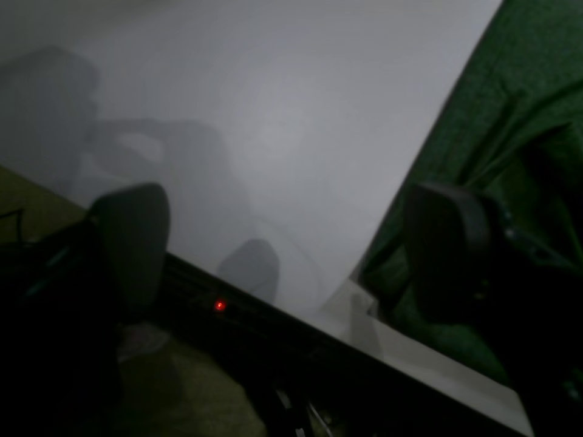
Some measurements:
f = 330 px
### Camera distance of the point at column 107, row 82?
8.0 in.

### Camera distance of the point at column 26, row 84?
7.9 in.

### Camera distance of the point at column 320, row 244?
8.0 in.

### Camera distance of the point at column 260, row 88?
8.3 in.

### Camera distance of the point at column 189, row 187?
7.9 in.

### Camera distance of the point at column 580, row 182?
8.5 in.

